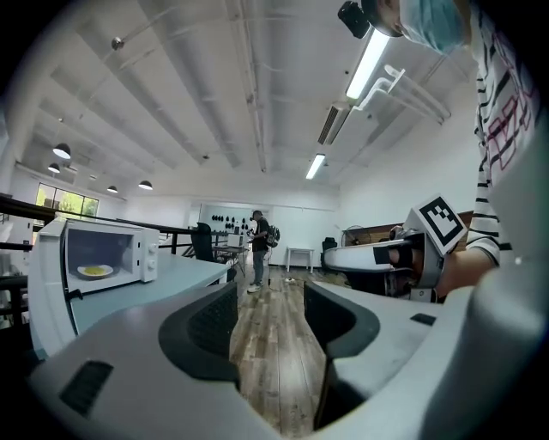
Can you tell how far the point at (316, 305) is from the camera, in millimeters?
approx. 89 mm
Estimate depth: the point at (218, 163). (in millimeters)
approx. 4657 mm
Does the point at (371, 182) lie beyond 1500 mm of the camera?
yep
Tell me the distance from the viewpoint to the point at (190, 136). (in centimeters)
approx. 315.3 cm
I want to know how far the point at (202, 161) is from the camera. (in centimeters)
approx. 447.0 cm
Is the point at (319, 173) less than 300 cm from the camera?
nope
